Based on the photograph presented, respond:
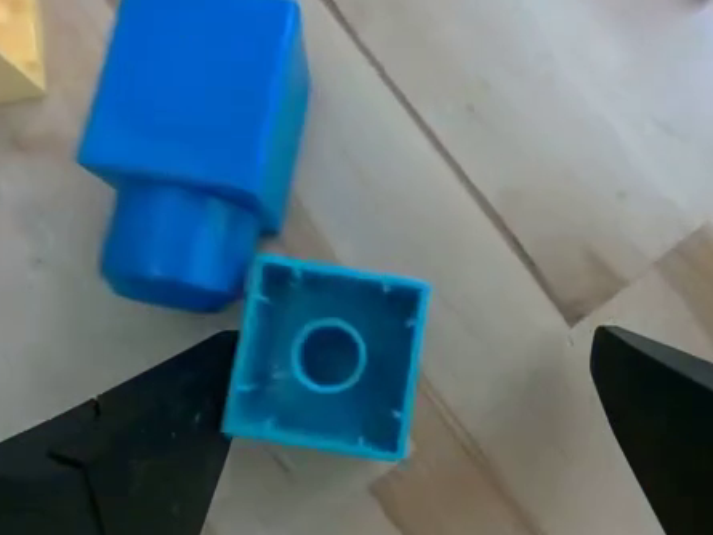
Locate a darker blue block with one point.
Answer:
[201, 128]

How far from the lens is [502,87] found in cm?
12.6

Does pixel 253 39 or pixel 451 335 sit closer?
pixel 253 39

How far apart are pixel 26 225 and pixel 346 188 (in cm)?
7.3

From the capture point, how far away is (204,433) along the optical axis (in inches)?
3.45

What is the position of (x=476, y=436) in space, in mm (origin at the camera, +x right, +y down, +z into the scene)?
(26, 37, 112)

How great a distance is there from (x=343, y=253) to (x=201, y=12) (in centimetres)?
5.5

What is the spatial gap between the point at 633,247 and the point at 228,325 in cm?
9.5

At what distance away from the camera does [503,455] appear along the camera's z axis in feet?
0.363

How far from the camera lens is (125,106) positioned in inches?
3.60

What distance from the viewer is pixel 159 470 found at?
0.074 m

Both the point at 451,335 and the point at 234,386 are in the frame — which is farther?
the point at 451,335

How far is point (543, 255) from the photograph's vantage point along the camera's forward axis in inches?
4.66

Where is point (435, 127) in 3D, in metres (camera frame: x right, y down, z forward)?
(0.019, -0.033, 0.124)

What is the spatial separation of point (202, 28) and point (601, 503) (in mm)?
124

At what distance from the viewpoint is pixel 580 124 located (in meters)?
0.124

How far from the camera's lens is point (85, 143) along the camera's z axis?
9.1 cm

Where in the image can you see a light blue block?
[329, 361]
